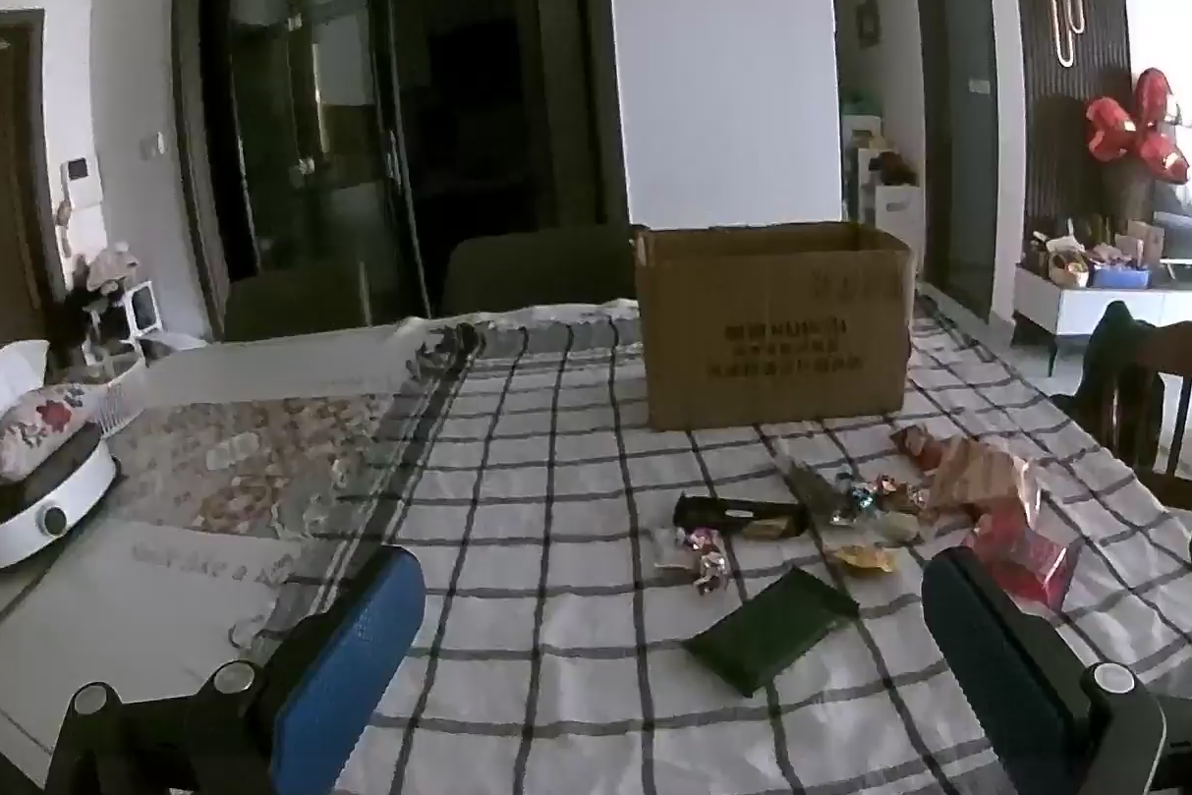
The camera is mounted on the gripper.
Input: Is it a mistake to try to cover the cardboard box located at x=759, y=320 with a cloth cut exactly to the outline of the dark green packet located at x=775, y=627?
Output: yes
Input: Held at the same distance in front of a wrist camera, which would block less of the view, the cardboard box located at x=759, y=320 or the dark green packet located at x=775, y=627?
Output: the dark green packet
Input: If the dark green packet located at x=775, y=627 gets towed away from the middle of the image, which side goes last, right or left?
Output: left
